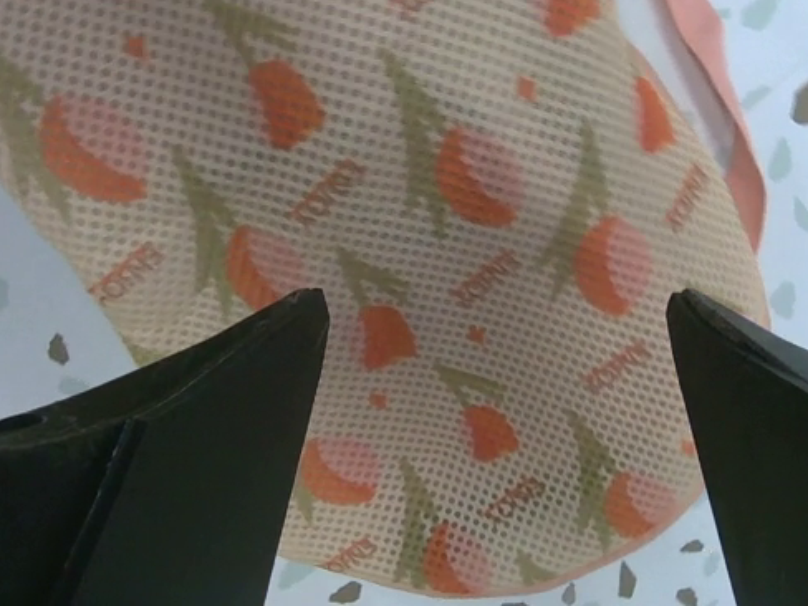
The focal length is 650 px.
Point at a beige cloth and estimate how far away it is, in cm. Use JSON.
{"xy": [278, 52], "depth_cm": 15.7}
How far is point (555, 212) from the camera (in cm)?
17.6
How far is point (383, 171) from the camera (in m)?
0.167
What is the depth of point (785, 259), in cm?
25.1
